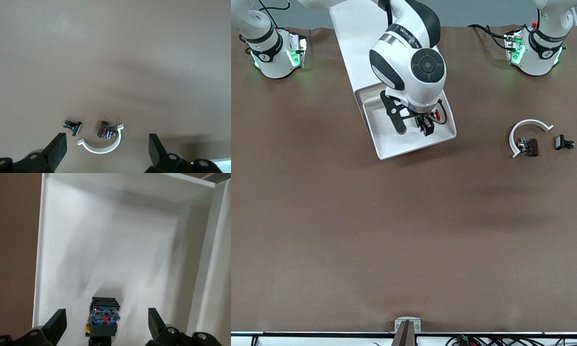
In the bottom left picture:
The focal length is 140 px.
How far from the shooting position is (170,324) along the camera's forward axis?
217 mm

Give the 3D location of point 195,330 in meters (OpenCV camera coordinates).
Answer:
(0.083, 0.074, 0.145)

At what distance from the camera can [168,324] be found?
8.53 inches

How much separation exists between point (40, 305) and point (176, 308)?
0.20 meters

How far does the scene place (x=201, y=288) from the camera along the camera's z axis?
0.477ft

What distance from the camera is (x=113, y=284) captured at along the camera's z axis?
195 mm

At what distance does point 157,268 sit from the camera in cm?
20.6

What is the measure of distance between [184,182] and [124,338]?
0.22 metres

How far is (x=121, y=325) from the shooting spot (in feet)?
0.68

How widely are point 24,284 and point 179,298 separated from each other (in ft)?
1.02

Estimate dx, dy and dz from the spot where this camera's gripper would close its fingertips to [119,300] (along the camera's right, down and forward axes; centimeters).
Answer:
(1.6, -0.1, 3.7)

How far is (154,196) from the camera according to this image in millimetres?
186

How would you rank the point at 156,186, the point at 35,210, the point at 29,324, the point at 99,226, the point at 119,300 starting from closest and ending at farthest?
the point at 156,186, the point at 99,226, the point at 119,300, the point at 35,210, the point at 29,324

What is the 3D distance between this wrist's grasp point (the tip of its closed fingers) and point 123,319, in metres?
0.06

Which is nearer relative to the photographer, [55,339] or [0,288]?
[55,339]

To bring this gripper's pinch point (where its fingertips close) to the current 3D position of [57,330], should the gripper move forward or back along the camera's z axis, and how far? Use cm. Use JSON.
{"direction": "back", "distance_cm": 3.7}

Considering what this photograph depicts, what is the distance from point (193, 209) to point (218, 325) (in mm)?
155

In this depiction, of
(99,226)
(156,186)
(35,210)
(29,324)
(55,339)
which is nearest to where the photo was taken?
(55,339)

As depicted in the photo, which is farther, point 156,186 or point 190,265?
point 190,265

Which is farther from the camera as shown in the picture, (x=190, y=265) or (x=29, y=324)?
(x=29, y=324)

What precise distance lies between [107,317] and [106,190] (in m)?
0.16

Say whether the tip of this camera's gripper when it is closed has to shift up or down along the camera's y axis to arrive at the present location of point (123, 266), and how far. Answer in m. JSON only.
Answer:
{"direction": "up", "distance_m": 0.051}

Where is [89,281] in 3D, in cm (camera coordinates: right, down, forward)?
(-3.6, 2.9, 18.8)

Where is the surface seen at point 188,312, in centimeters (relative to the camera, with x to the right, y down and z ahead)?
(11.9, 8.6, 22.7)

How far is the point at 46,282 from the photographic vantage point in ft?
0.58

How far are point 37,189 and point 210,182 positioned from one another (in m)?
0.29

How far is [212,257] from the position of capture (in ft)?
0.46
